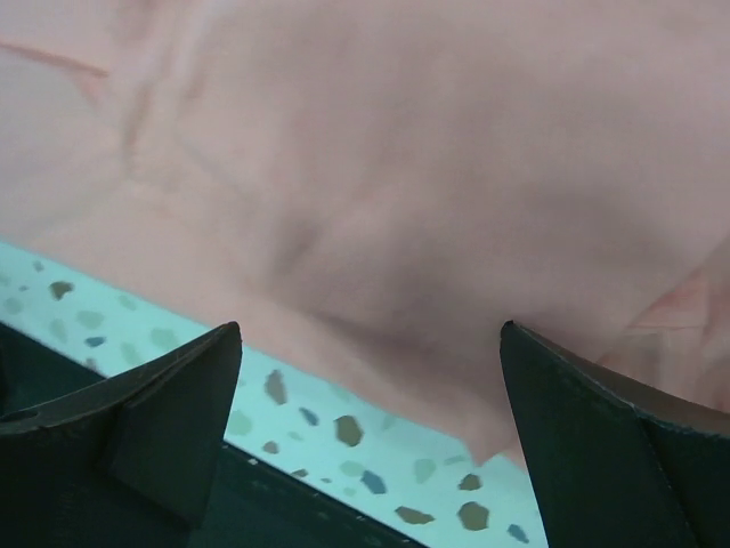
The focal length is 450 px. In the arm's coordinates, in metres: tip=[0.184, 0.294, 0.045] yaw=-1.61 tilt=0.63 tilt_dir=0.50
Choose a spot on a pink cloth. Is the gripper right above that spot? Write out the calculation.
Pink cloth: pixel (434, 171)
Where the gripper would land: (396, 303)
Gap right in the image: about 0.013 m
Gap up in the image: about 0.051 m
Image right, in the arm's axes = (cos(yaw), sin(yaw)) = (cos(-1.61), sin(-1.61)) = (-0.039, -0.999)
Image up, in the arm's axes = (-sin(yaw), cos(yaw)) = (0.999, -0.039)
Move = gap right * image right + gap up * image up = 0.013 * (-0.039, -0.999) + 0.051 * (0.999, -0.039) = (0.050, -0.015) m
New position = tip + move = (0.184, 0.294) + (0.050, -0.015) = (0.234, 0.279) m
Distance to move = sqrt(0.050^2 + (-0.015)^2) = 0.052 m
Lined up (within 0.02 m)? 0.052 >= 0.02, so no
